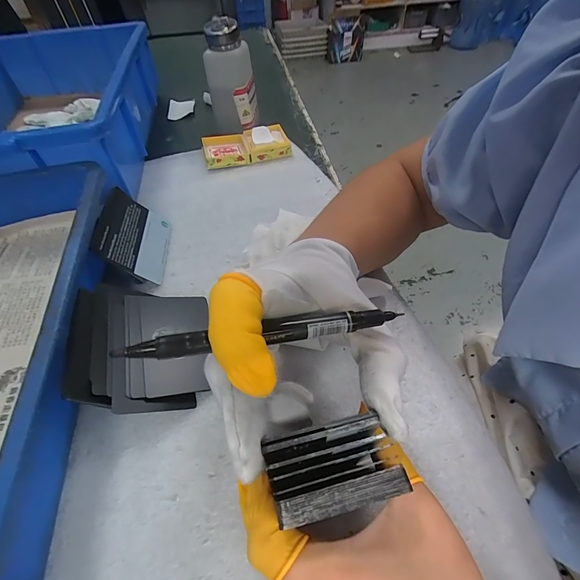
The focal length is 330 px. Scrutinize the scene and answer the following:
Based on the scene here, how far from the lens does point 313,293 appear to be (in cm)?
15.2

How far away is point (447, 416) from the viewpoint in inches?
8.85

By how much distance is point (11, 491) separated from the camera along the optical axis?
0.15 meters

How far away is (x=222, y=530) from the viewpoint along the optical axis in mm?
189

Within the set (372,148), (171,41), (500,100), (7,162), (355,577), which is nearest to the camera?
(355,577)

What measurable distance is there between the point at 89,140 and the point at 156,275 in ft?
0.43

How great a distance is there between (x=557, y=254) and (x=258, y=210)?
26.1 cm

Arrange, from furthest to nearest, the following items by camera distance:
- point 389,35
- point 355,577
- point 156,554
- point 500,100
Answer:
1. point 389,35
2. point 500,100
3. point 156,554
4. point 355,577

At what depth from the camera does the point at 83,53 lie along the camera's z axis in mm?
494

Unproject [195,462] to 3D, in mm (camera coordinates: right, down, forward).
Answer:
(-60, 110, 212)

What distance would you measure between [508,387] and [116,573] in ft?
1.17

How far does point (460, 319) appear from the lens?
1136 millimetres

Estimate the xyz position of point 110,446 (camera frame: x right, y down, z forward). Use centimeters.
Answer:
(-11.9, 10.3, 21.9)

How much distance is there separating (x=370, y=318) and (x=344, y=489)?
0.236 ft

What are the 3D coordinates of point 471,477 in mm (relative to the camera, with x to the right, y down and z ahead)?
(110, 114, 201)

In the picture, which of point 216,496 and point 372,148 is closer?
point 216,496

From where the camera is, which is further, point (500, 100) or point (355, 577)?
point (500, 100)

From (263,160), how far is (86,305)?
0.27 m

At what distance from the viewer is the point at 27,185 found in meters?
0.30

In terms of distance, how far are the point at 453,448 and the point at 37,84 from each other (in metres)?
0.72

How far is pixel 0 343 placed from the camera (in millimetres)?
262

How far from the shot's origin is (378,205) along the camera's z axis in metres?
0.27

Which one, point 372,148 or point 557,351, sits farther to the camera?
point 372,148
